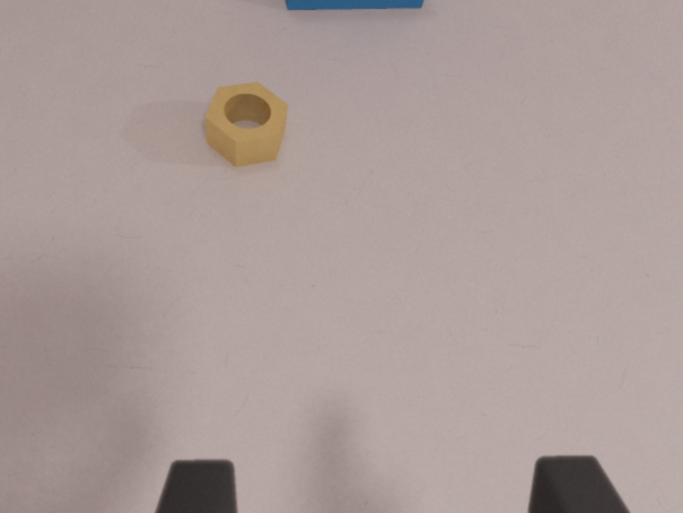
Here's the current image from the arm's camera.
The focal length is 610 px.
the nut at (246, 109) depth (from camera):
336 mm
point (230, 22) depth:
382 mm
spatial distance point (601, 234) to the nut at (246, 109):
208 mm
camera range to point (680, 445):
285 mm
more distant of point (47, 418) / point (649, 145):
Point (649, 145)
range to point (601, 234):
342 mm
